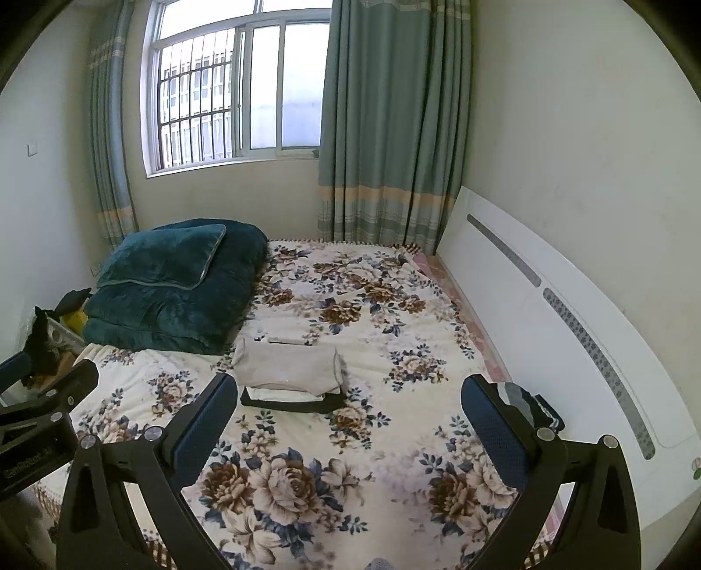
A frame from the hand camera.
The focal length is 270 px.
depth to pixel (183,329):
2.7 ft
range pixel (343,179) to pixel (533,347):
4.3 ft
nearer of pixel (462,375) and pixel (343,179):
pixel (462,375)
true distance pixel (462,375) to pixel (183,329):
3.2 ft
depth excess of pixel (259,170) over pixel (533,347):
2.6 ft
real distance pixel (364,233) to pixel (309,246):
1.3 ft
